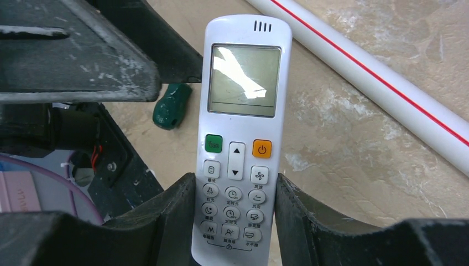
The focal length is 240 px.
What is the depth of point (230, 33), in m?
0.12
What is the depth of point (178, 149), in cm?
29.9
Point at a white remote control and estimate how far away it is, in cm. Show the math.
Pixel: (248, 39)
Edges: (198, 138), (280, 144)
Span in the image = √((280 - 198)² + (144 - 138)²) = 82 px
Actual span ≈ 4.4 cm
Distance = focal length × actual span / span in the image = 240 × 4.4 / 82 = 12.9 cm
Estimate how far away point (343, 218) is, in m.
0.08
